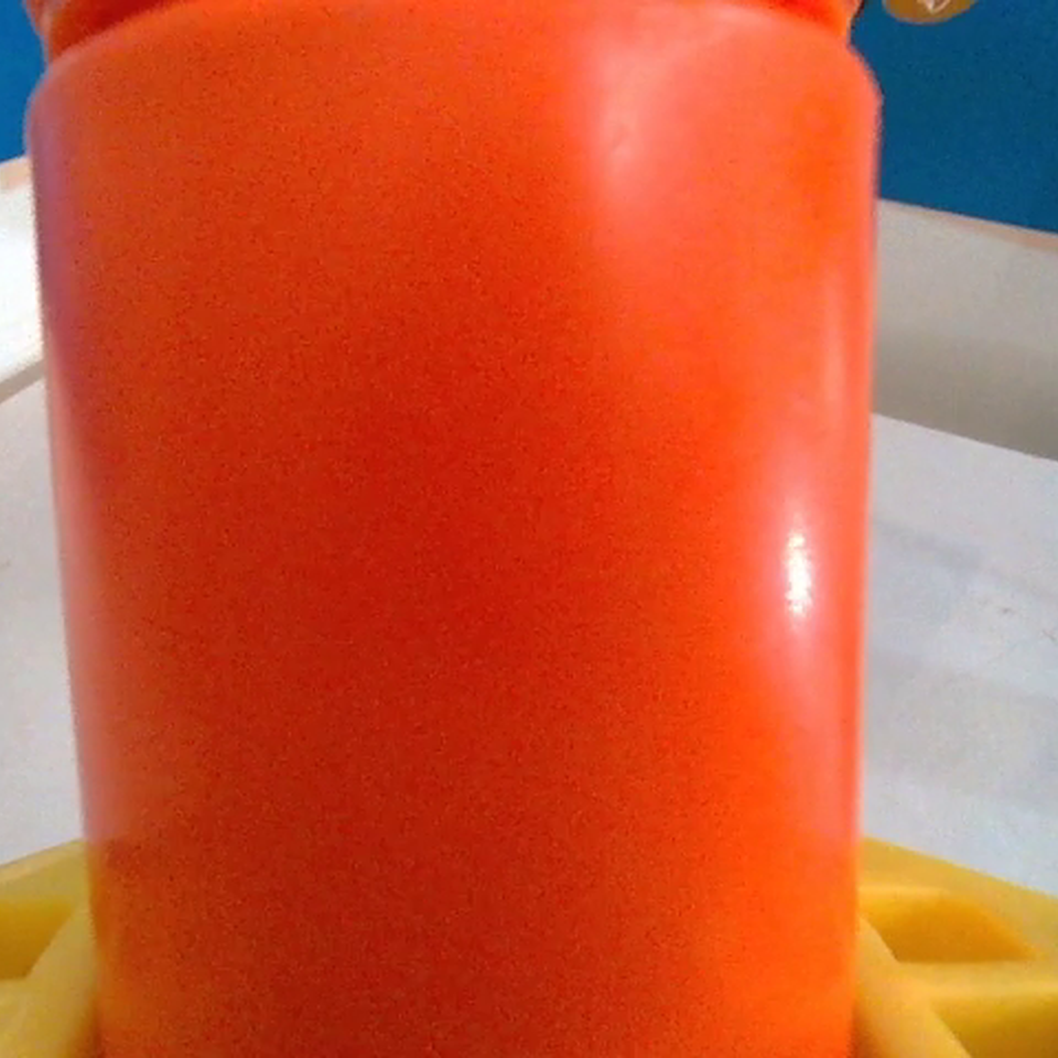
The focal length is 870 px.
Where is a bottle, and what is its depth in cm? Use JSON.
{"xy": [459, 508], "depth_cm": 4.6}
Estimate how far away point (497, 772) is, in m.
0.047
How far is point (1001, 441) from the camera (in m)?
0.642
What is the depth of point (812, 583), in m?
0.051
